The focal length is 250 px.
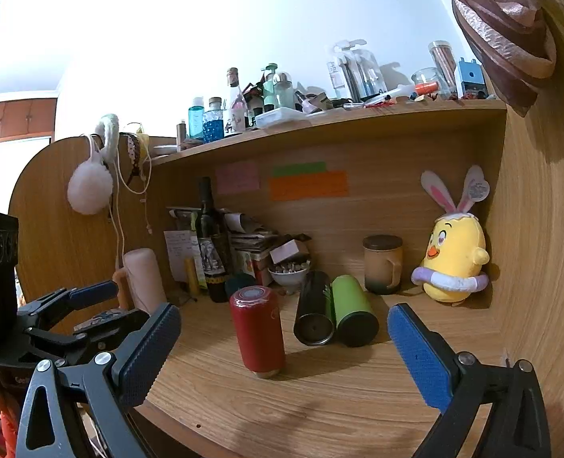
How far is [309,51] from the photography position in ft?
1.74

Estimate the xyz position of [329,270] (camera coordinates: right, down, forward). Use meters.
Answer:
(0.125, 0.107, 0.628)

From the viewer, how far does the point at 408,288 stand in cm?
50.0

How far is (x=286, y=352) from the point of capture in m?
0.35

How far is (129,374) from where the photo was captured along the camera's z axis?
6.0 cm

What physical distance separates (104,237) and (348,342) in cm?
54.5

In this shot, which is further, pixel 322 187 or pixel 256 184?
pixel 256 184

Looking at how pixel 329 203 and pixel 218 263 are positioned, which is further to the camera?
pixel 329 203

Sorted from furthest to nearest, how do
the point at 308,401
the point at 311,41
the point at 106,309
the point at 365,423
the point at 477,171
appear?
the point at 311,41
the point at 106,309
the point at 477,171
the point at 308,401
the point at 365,423

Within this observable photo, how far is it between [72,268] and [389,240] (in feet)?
2.27

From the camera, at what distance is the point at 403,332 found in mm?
89

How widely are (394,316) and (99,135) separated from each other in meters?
0.64

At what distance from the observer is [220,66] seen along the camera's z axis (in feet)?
2.10

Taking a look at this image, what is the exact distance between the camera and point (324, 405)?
0.24m

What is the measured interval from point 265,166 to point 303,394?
1.771ft

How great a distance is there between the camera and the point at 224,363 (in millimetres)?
333

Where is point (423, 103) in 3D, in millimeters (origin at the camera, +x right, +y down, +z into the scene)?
(200, -180, 274)
